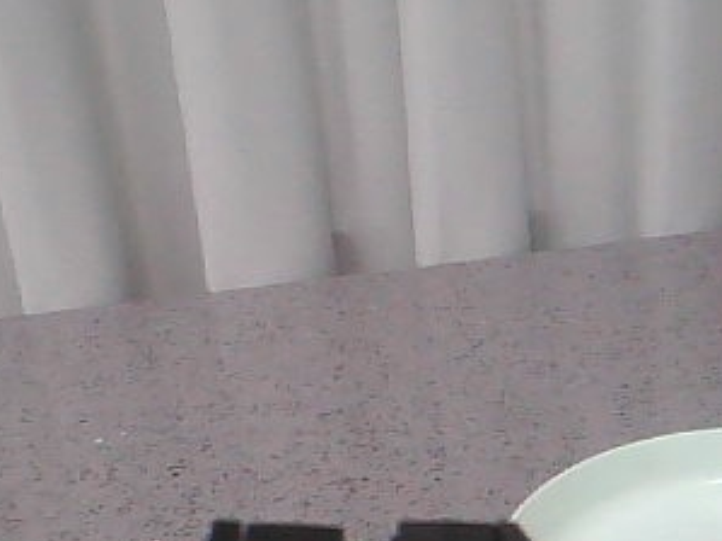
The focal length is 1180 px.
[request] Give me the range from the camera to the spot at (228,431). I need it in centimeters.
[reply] about 55.5 cm
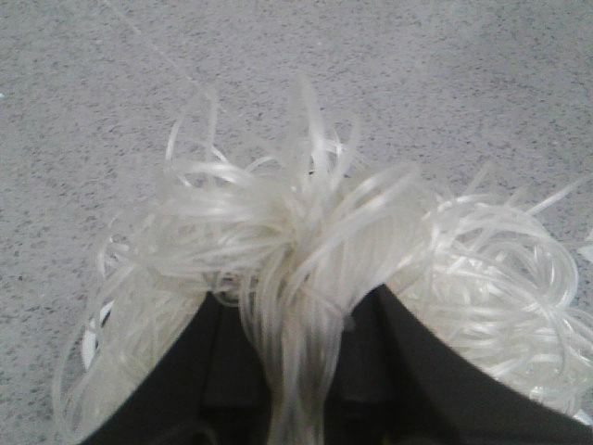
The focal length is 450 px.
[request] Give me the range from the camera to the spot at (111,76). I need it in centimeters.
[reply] about 29.2 cm
